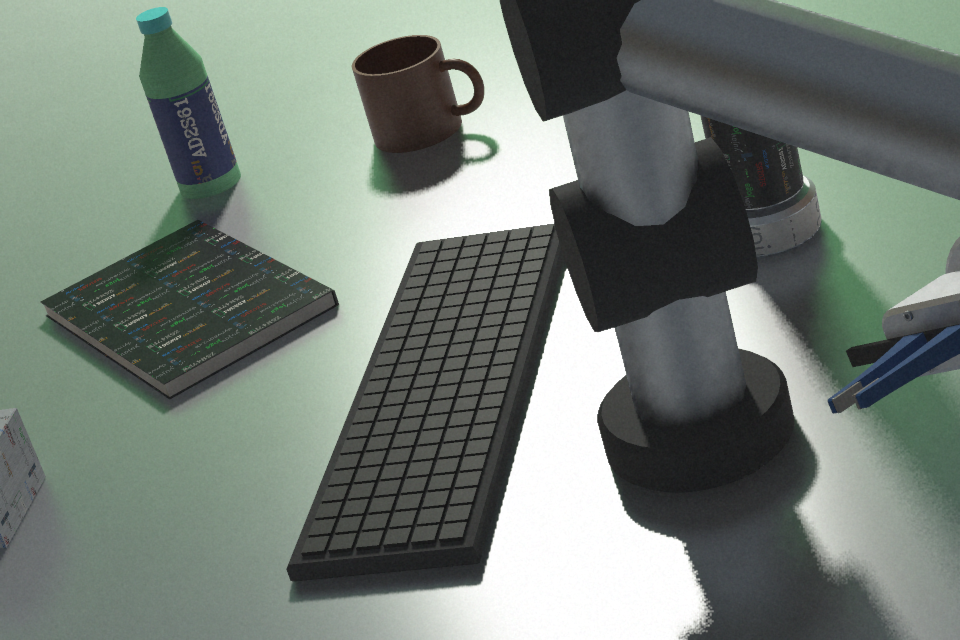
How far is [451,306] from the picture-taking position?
1.638 metres

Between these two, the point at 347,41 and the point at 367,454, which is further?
the point at 347,41

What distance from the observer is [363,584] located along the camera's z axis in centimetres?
137.7

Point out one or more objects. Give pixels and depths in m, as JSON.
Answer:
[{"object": "keyboard", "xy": [435, 410], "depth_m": 1.509}, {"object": "book", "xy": [188, 307], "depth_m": 1.752}]

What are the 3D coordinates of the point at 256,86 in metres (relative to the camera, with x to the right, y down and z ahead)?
(-0.229, -0.240, 2.185)

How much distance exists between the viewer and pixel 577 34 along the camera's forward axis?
121.3cm

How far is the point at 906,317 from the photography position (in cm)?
100.9

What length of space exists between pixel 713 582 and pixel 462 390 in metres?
0.301

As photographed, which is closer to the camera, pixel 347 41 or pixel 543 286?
pixel 543 286

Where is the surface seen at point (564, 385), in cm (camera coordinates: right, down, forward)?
(6.1, 4.7, 152.8)

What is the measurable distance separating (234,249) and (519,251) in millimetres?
279

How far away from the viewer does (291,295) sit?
172.5 cm

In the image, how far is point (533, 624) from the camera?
129.7 centimetres

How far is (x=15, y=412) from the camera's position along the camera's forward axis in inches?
61.64

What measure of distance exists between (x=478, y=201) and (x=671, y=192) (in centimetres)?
54.2

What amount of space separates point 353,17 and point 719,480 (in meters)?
1.058

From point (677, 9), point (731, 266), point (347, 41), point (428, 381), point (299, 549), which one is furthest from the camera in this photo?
point (347, 41)

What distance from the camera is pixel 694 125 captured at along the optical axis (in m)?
1.847
